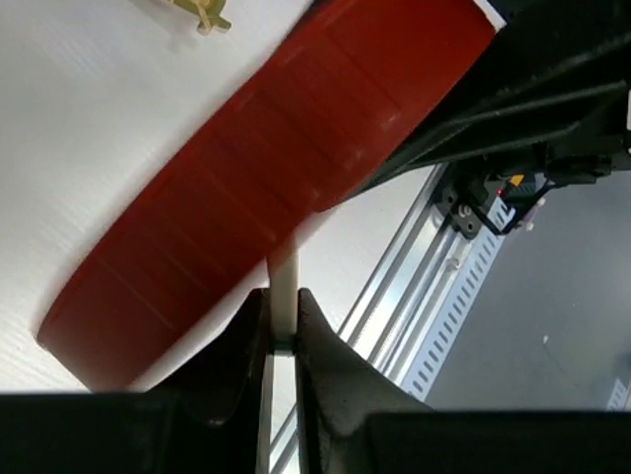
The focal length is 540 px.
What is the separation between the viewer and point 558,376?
669 millimetres

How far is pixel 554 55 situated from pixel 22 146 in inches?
11.07

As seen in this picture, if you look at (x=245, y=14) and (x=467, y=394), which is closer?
(x=245, y=14)

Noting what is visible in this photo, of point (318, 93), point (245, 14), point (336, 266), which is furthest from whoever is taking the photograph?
point (336, 266)

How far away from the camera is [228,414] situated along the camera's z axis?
69 millimetres

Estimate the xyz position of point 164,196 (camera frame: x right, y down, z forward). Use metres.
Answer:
(-0.027, -0.007, 0.095)

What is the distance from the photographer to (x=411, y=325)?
500mm

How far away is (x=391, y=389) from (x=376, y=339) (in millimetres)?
400

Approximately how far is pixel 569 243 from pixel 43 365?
608mm

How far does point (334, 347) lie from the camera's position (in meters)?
0.100

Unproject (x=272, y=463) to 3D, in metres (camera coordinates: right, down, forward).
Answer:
(-0.033, 0.171, 0.405)

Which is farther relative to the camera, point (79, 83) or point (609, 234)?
point (609, 234)

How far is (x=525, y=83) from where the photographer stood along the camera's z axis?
108 mm

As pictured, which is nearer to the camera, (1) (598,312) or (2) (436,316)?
(2) (436,316)

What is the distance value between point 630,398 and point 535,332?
0.285 meters

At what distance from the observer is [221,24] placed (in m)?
0.334

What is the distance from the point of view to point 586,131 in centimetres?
44.7

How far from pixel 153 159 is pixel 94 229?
59 millimetres

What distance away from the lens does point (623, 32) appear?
0.322ft

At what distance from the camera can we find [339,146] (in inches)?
3.78

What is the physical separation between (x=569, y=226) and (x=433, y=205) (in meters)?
0.259

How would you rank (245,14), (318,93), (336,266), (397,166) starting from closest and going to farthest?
1. (318,93)
2. (397,166)
3. (245,14)
4. (336,266)

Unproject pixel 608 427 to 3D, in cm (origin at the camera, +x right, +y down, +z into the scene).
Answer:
(1.8, 1.2, 3.4)
